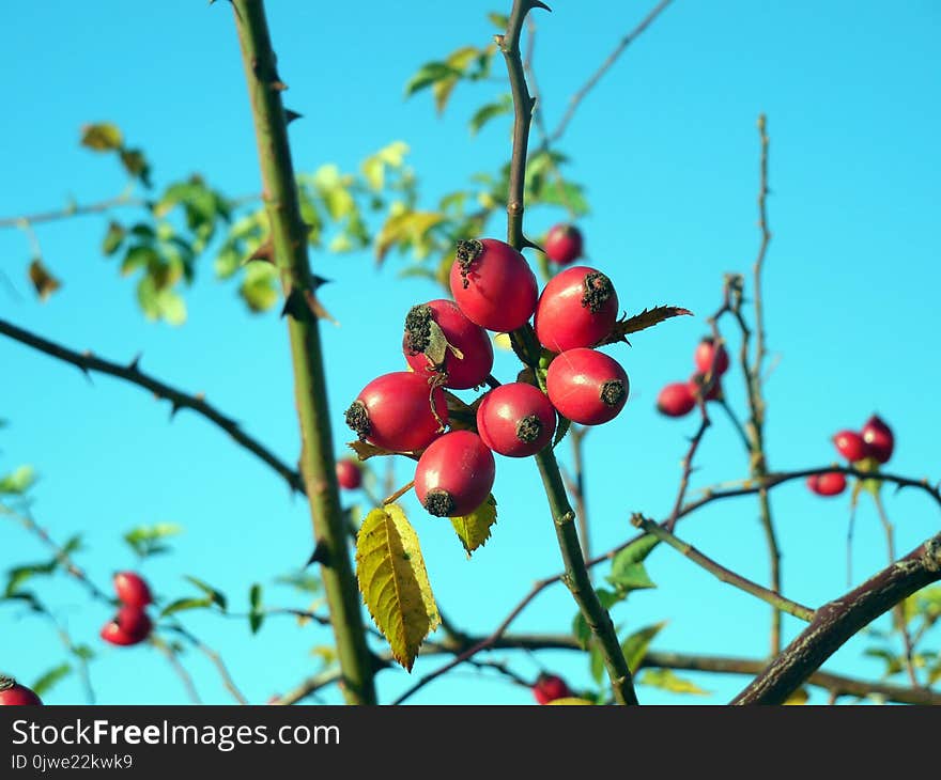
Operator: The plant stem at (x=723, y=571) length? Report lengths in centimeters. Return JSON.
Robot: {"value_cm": 4.0}
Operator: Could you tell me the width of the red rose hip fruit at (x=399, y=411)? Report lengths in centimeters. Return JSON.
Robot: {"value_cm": 1.3}
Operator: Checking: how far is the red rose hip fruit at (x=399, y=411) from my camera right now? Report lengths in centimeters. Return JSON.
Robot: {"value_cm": 25.3}
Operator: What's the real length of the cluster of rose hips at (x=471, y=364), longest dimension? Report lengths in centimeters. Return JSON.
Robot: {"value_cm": 5.4}
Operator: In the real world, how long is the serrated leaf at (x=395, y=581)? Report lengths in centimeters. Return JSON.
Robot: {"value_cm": 2.9}
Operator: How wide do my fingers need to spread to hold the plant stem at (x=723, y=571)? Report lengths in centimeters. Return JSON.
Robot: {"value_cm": 0.2}
